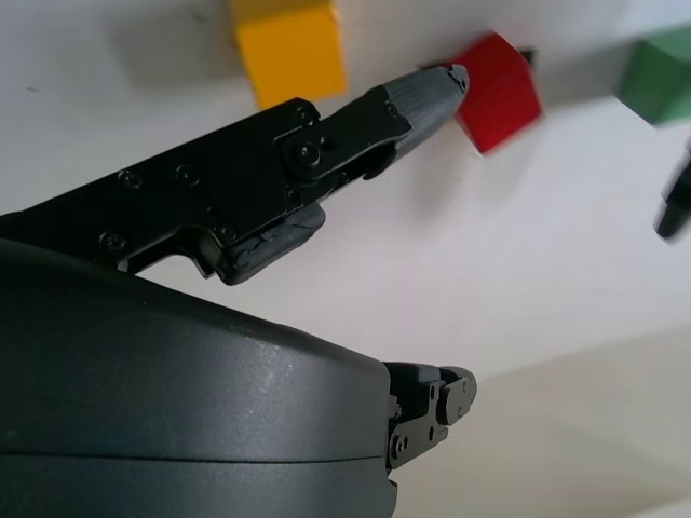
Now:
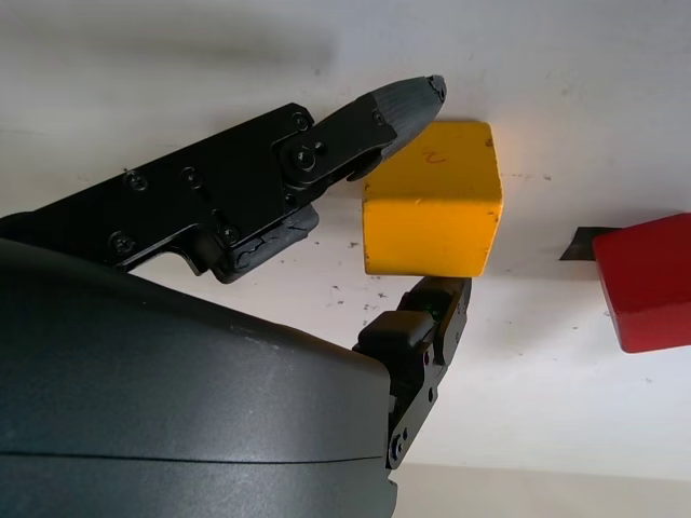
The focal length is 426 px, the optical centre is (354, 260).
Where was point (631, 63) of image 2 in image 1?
out of view
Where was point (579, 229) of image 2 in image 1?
[422, 67]
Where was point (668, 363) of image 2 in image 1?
[541, 195]
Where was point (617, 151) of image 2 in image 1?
out of view
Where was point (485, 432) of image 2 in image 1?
[433, 329]
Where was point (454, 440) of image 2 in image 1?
[411, 351]
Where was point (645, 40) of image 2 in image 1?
out of view
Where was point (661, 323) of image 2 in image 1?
[491, 105]
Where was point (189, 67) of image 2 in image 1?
out of view
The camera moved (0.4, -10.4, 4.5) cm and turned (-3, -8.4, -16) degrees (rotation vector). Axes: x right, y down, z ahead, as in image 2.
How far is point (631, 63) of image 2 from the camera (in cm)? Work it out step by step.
Match in image 1: out of view, so can't triangulate
Depth ≈ 15.3 cm
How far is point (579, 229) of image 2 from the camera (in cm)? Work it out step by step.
Match in image 1: (422, 67)
Lens distortion: small
Without the rotation = (422, 67) rotated by (3, 8.4, 16) degrees = (548, 68)
Disparity in y = 68 − 229 = -161 px
Pixels from centre = 68 − 260 = -192 px
Depth = (focal length × move down − pixels from centre × move ahead) ÷ disparity = (426 × (-10.4) − (-192) × 4.5) ÷ (-161) = (-4430.4 − (-864)) ÷ (-161) = -3566.4 ÷ (-161) = 22.2 cm
